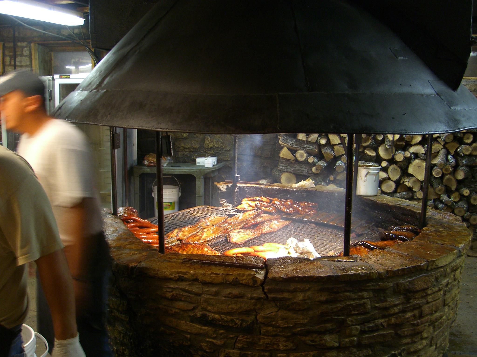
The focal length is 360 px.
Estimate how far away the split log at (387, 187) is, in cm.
646.1
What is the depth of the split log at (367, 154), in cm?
647.3
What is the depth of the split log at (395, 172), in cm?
638.3
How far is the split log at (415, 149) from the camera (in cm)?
612.1
